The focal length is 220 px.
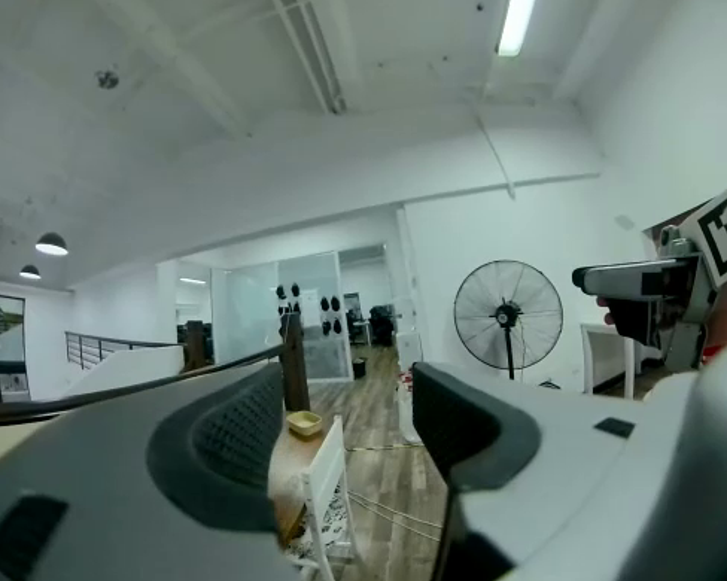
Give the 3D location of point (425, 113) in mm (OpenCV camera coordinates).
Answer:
(688, -1830, 1899)

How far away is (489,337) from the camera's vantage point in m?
1.61

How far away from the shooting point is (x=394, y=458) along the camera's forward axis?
1.70 m

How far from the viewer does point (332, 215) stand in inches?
79.52

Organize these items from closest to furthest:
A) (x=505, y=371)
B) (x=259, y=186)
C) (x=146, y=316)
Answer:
(x=505, y=371), (x=259, y=186), (x=146, y=316)

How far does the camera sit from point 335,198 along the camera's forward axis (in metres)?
2.00

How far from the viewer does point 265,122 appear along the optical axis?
2.16 metres

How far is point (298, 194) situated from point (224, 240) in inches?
40.17

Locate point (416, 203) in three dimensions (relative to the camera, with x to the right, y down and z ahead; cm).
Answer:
(49.3, -78.5, 193.0)

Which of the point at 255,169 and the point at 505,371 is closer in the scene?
the point at 505,371

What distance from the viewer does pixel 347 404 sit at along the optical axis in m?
2.91

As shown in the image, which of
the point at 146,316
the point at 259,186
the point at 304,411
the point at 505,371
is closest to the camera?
the point at 304,411

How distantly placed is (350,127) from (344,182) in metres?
0.69

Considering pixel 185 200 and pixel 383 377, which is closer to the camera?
pixel 185 200

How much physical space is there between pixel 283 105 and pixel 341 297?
10.192 ft

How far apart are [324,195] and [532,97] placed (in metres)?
2.74

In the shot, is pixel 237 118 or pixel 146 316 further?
pixel 146 316

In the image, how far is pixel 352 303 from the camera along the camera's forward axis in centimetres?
700.1

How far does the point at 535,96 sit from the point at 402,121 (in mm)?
1721

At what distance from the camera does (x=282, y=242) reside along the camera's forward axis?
4174mm

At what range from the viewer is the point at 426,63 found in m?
1.52

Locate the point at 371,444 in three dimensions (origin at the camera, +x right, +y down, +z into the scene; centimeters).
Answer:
(8.9, 143.0, 193.0)

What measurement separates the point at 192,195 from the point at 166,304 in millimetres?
1838
